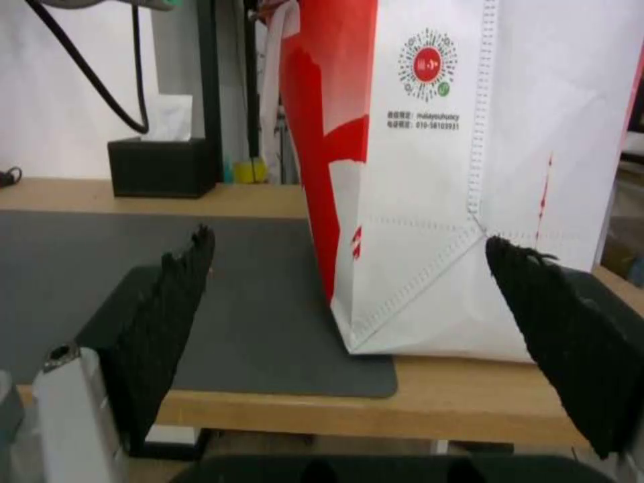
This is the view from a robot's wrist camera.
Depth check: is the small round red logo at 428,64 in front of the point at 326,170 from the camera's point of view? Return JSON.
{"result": true}

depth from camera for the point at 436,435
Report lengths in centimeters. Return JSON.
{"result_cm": 27.9}

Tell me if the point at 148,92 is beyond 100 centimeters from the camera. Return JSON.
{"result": false}

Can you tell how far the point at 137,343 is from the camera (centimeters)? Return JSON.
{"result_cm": 7.6}

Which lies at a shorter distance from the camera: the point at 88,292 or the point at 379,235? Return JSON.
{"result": "point at 379,235"}

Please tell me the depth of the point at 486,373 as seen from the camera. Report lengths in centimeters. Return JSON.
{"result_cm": 30.5}

